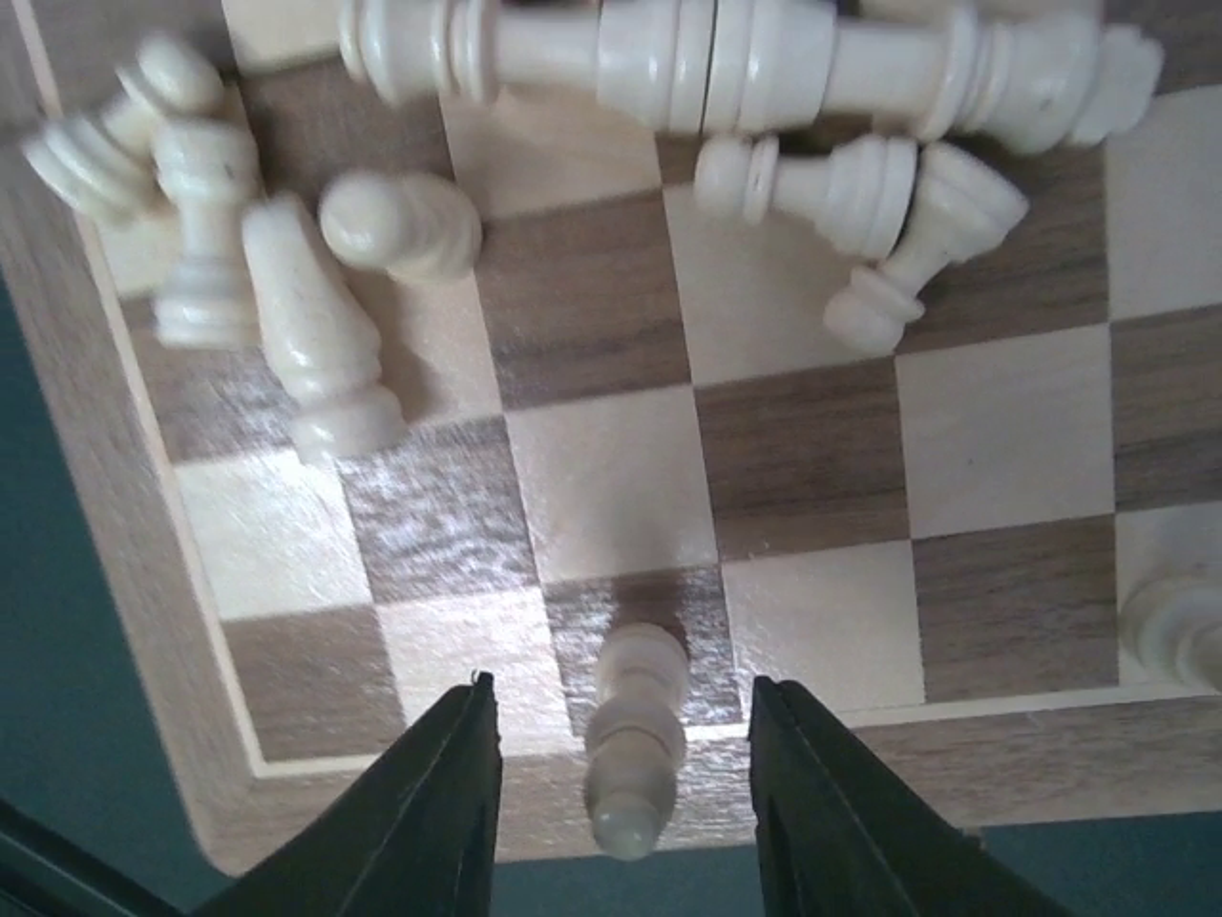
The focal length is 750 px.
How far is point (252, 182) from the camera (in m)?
0.111
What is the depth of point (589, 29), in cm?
9.3
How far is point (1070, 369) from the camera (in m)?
0.110
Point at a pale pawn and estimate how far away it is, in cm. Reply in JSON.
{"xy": [90, 157], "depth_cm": 10.5}
